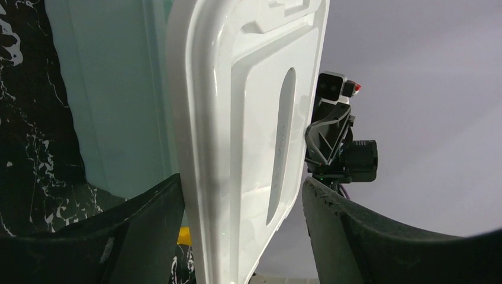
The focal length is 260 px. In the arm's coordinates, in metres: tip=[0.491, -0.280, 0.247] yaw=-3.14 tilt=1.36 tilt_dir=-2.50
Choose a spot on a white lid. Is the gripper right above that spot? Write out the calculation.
White lid: at (244, 44)
Where the gripper would land: (235, 174)
Gap right in the image ≈ 0.001 m
Gap up in the image ≈ 0.072 m
Image right, in the arm's axes = (cos(yaw), sin(yaw)) = (cos(-3.14), sin(-3.14)) = (-1.000, -0.002)
Image up, in the arm's axes = (-sin(yaw), cos(yaw)) = (0.002, -1.000)
Move = gap right × image right + gap up × image up = 0.001 × (-1.000, -0.002) + 0.072 × (0.002, -1.000) = (-0.001, -0.072) m
New position = tip + move = (0.491, -0.280) + (-0.001, -0.072) = (0.490, -0.352) m
Distance to move = √((-0.001)² + (-0.072)²) = 0.072 m
Lined up (within 0.02 m)? 0.072 ≥ 0.02, so no
